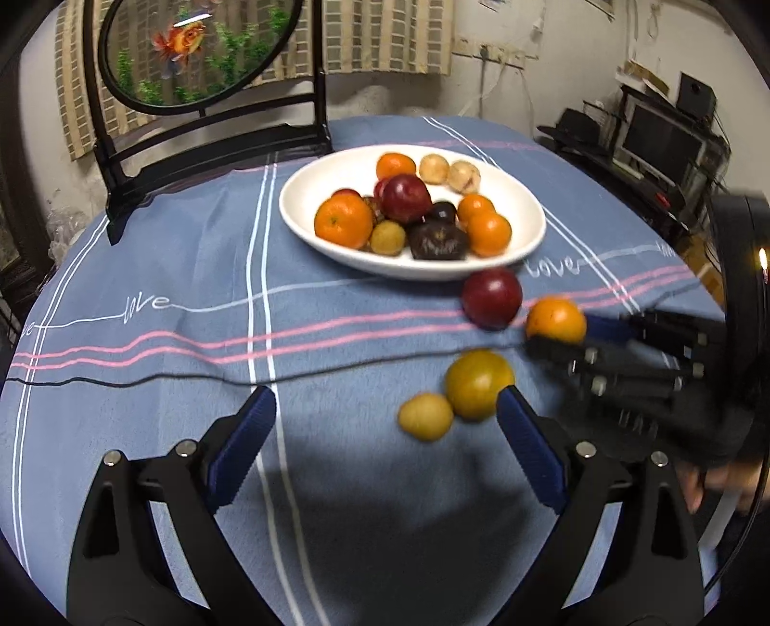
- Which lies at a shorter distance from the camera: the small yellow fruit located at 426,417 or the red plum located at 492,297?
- I'd say the small yellow fruit.
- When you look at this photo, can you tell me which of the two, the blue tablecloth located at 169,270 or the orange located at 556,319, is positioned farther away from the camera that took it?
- Looks like the blue tablecloth.
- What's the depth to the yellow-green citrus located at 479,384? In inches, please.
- Close to 5.3 inches.
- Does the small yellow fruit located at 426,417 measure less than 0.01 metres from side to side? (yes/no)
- No.
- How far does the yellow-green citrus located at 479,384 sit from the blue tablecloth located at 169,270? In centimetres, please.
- They're about 27.7 centimetres apart.
